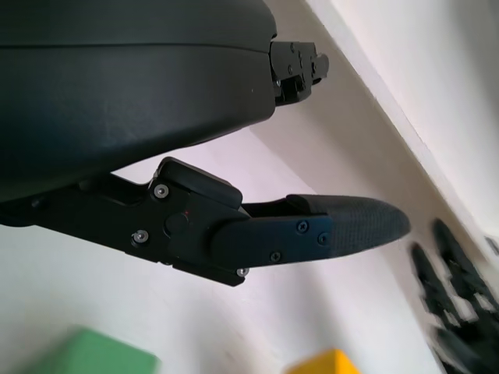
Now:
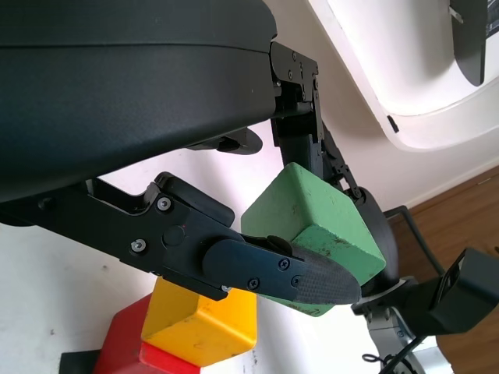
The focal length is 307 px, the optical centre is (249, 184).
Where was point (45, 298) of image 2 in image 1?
[187, 358]
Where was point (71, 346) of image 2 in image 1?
out of view
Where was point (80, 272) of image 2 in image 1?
[209, 342]
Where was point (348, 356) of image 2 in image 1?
out of view
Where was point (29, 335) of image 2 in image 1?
out of view
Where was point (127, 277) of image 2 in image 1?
[241, 357]
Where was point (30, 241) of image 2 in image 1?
[180, 307]
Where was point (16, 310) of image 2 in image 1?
[170, 362]
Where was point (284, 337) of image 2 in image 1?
out of view
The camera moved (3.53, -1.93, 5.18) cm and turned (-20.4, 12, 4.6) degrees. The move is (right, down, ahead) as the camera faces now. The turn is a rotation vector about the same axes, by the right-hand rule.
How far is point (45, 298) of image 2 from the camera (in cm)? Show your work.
Same point in image 1: (187, 358)
Lens distortion: small
Without the rotation = (187, 358) rotated by (20.4, -12, -4.6) degrees = (138, 245)
Shift in x = 138 - 45 = 93 px
Pixels from centre = 138 - 249 = -111 px
Depth = (focal length · move right - pixels from centre · move ahead) / shift = (307 · 3.53 - (-111) · 5.18) / 93 = (1083.71 - (-574.98)) / 93 = 1658.69 / 93 = 17.8 cm
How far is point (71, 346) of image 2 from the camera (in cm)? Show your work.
Same point in image 1: out of view, so can't triangulate
Estimated depth ≈ 17.2 cm
